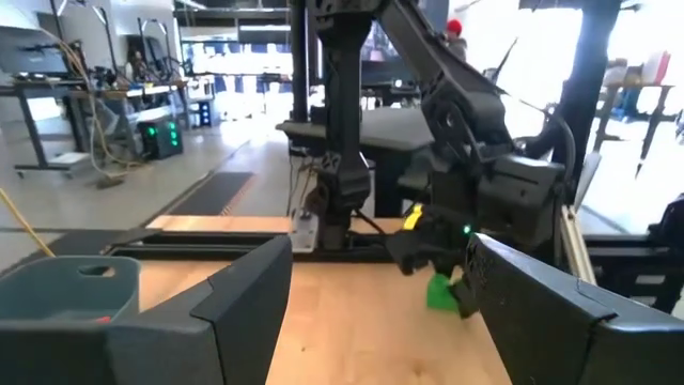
| measured fingertip distance to the green block at <440, 301> (centimeters) | 40 |
